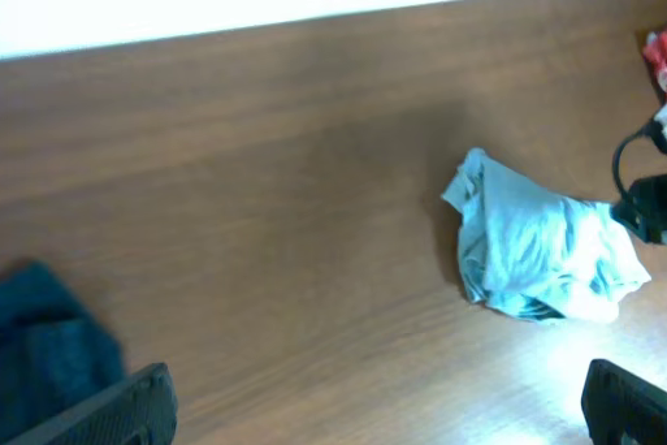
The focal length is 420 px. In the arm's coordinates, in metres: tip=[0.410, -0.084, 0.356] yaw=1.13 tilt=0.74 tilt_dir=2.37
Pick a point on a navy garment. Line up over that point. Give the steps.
Navy garment: pixel (40, 353)
Where the gripper would land: (279, 346)
Gap right in the picture ≈ -0.198 m
Gap up in the picture ≈ -0.005 m
Picture right, in the arm's axes = (cos(yaw), sin(yaw)) = (cos(1.13), sin(1.13)) = (0.427, 0.904)
Picture up, in the arm's axes = (-sin(yaw), cos(yaw)) = (-0.904, 0.427)
Move = gap right × picture right + gap up × picture up = -0.198 × (0.427, 0.904) + (-0.005) × (-0.904, 0.427) = (-0.080, -0.181) m
Goal = tip + move = (0.410, -0.084) + (-0.080, -0.181) = (0.330, -0.265) m
Distance to move = √((-0.080)² + (-0.181)²) = 0.198 m
Lined up to begin with (within 0.02 m)? 0.198 ≥ 0.02, so no
